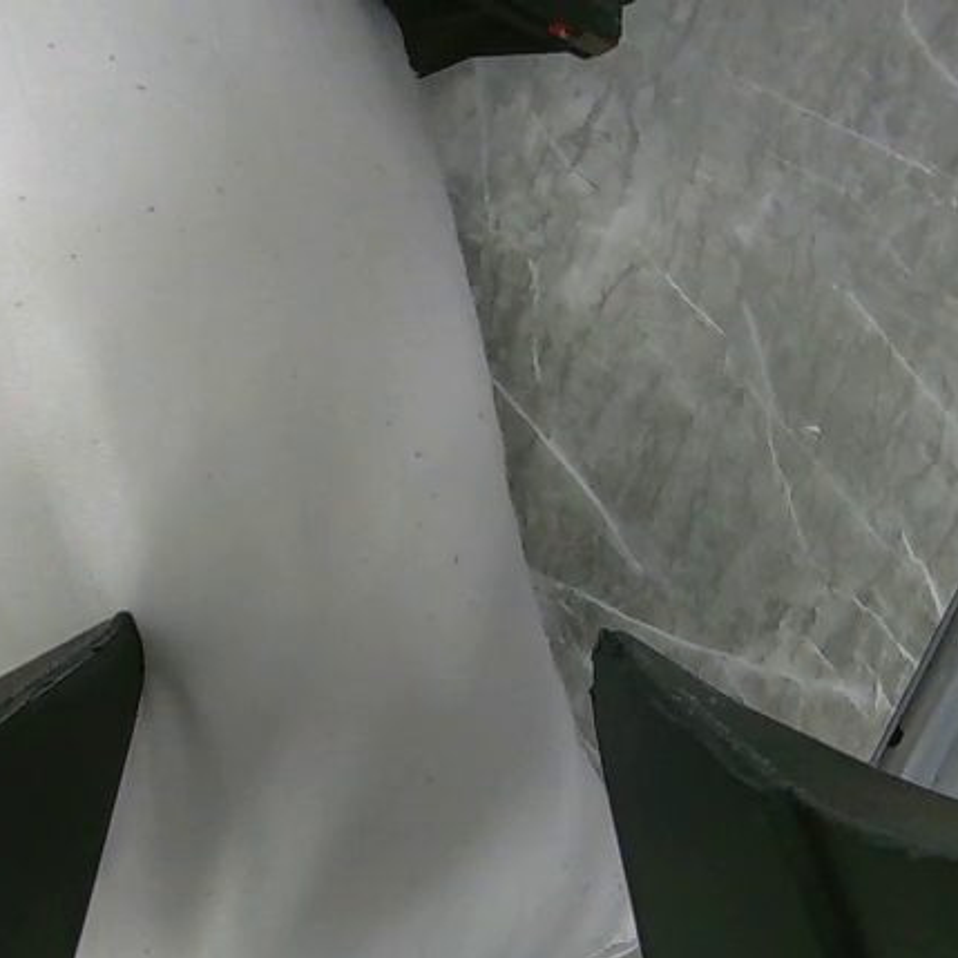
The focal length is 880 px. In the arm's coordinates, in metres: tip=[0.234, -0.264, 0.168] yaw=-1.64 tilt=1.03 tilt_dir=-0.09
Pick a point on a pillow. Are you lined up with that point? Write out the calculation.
Pillow: pixel (83, 313)
Spot straight below the gripper: (367, 648)
Error right in the picture ≈ -0.052 m
Error up in the picture ≈ 0.059 m
Picture right, in the arm's axes = (cos(yaw), sin(yaw)) = (cos(-1.64), sin(-1.64)) = (-0.069, -0.998)
Picture up, in the arm's axes = (-sin(yaw), cos(yaw)) = (0.998, -0.069)
Move = error right × picture right + error up × picture up = -0.052 × (-0.069, -0.998) + 0.059 × (0.998, -0.069) = (0.062, 0.048) m
Goal = tip + move = (0.234, -0.264) + (0.062, 0.048) = (0.296, -0.216) m
Distance to move = √(0.062² + 0.048²) = 0.078 m
Lined up (within 0.02 m)? 0.078 ≥ 0.02, so no
